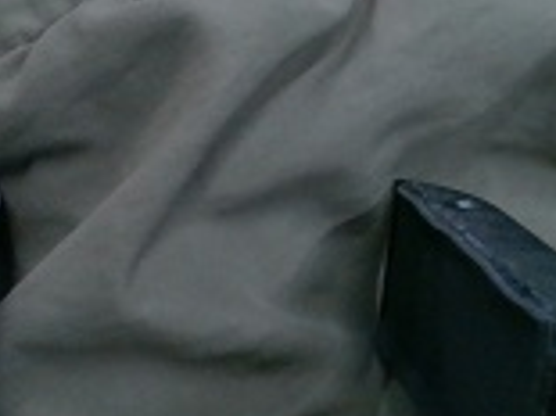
in the picture how much farther away the point at (468, 69) is than the point at (202, 306)
[millimeters] Answer in a sentence.
The distance from the camera to the point at (468, 69) exceeds that to the point at (202, 306) by 26 mm.
What's the range from the camera to the point at (145, 274)? [millimeters] Answer in a sentence.
In camera coordinates, the point at (145, 274) has a depth of 90 mm.
From where this photo was taken, how far away is the point at (288, 256)? [millimeters] Answer in a sentence.
The point at (288, 256) sits 98 mm from the camera.
Is the point at (468, 91) less than 200 mm from the camera? Yes or no?
yes
